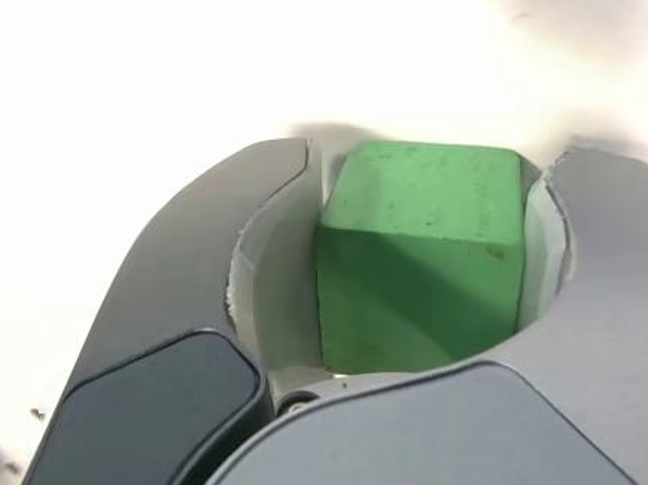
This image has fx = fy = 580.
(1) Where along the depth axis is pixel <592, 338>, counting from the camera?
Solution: 0.065 m.
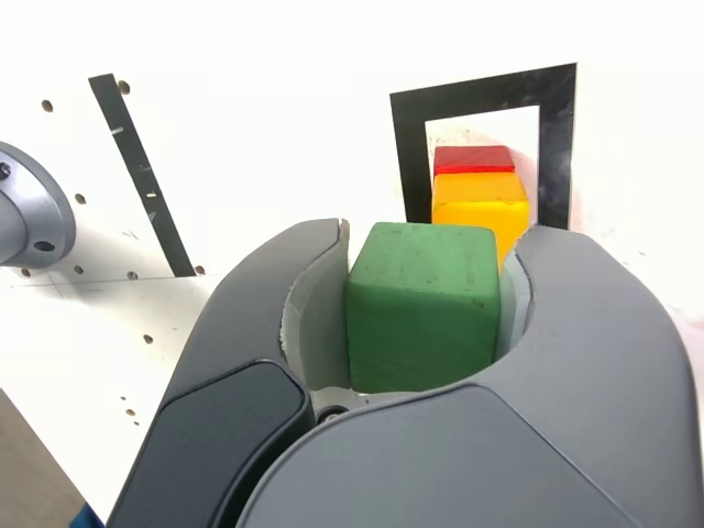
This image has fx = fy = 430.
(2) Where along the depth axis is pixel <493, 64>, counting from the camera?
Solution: 0.225 m.
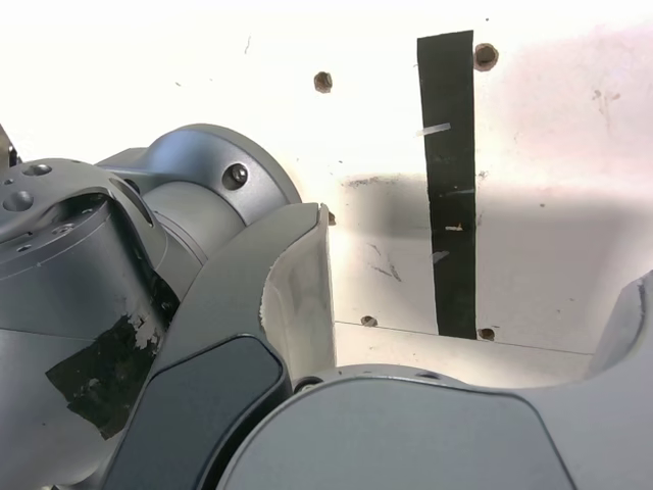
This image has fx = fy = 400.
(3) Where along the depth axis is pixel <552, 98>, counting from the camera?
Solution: 0.144 m.
